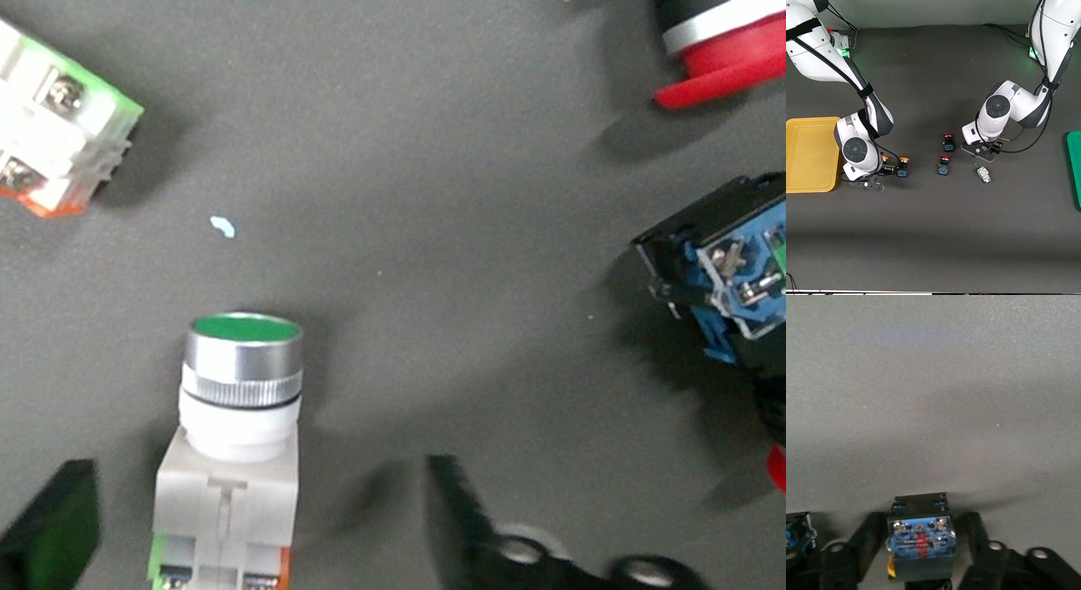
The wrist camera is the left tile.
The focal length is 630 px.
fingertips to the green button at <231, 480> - 0.034 m.
